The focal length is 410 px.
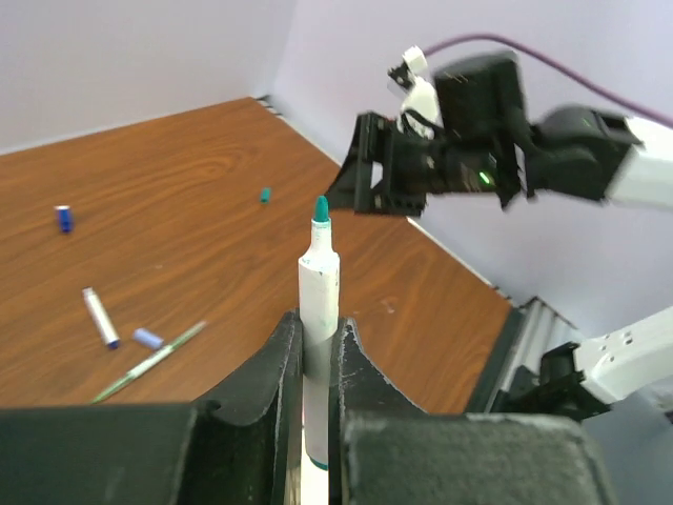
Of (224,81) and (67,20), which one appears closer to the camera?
(67,20)

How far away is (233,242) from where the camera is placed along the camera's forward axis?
61.3 cm

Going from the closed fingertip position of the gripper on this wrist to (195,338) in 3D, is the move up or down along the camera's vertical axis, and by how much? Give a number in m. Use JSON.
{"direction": "down", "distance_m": 0.075}

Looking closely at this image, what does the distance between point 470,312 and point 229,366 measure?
0.43m

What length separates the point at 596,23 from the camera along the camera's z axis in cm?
58.2

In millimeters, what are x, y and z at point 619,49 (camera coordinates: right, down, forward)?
(397, -295, 581)

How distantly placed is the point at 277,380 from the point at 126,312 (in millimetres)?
460

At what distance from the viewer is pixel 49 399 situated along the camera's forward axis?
0.39 metres

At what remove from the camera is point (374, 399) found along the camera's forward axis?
81 millimetres

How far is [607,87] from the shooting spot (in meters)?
0.61

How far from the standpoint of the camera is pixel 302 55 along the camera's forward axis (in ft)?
2.88

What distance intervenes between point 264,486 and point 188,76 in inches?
31.62

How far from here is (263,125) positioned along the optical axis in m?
0.85

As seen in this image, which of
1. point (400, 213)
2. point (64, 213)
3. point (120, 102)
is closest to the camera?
point (400, 213)

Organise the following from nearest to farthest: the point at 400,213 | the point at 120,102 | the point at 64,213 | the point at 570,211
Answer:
1. the point at 400,213
2. the point at 64,213
3. the point at 120,102
4. the point at 570,211

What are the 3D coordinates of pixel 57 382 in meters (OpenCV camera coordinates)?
(-0.286, 0.127, 0.406)

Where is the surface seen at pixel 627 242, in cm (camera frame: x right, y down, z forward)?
(48.0, -2.3, 68.5)

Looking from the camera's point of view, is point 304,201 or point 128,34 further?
point 304,201

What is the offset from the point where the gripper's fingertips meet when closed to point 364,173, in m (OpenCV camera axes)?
(0.030, -0.109, 0.270)

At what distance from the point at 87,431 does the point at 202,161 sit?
0.73 m

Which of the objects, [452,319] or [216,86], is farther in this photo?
[216,86]

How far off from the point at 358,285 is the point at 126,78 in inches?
19.26

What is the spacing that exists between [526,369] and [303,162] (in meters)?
0.56

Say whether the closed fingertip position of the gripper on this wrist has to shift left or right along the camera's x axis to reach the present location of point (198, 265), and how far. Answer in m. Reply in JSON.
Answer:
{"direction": "left", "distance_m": 0.191}

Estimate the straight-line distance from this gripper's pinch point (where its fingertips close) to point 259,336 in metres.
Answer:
0.40

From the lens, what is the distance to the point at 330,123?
91.4cm

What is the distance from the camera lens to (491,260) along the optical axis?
2.758 ft
